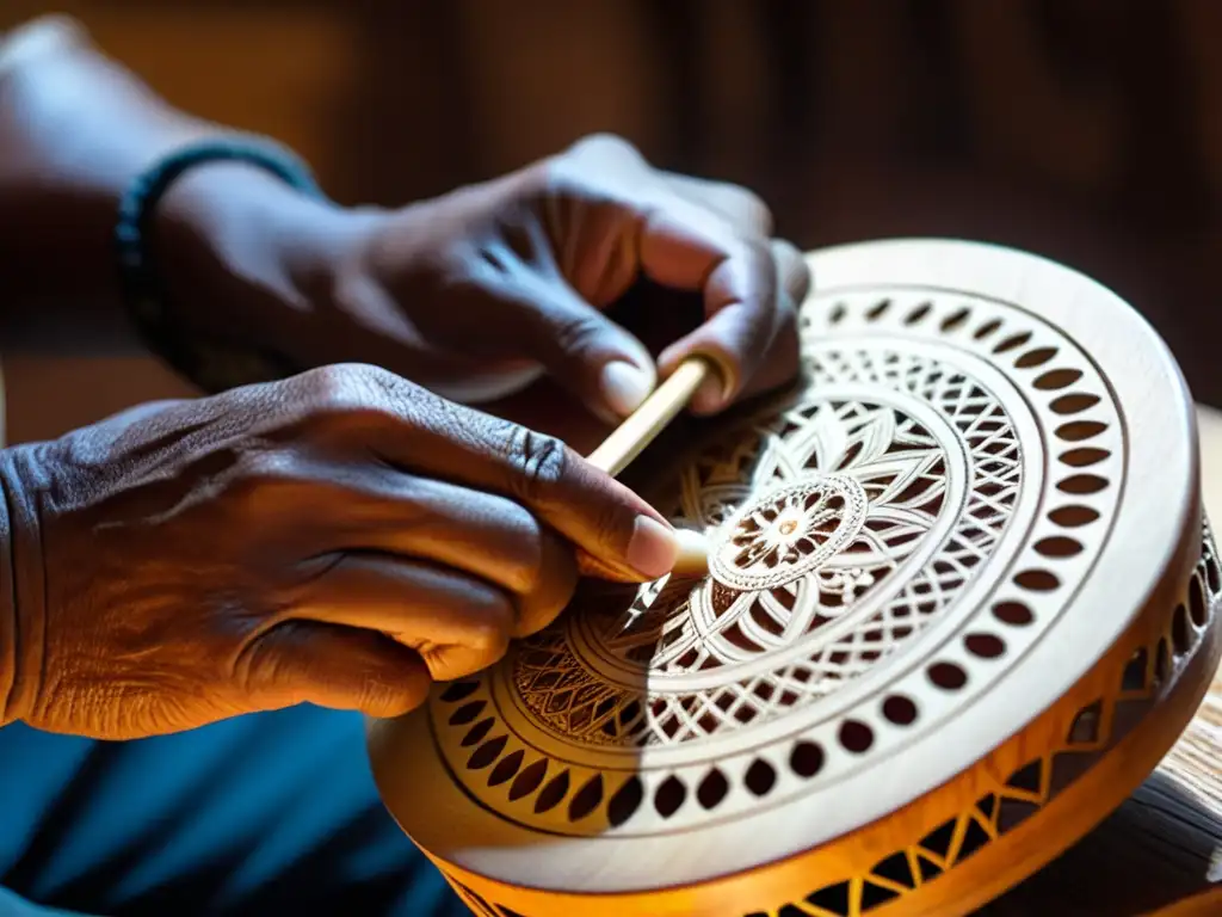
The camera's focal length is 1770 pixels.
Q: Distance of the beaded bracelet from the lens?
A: Around 461 millimetres
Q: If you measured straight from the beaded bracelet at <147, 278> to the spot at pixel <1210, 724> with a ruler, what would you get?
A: Around 282 millimetres
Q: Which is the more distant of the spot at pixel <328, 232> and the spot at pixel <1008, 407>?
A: The spot at pixel <328, 232>
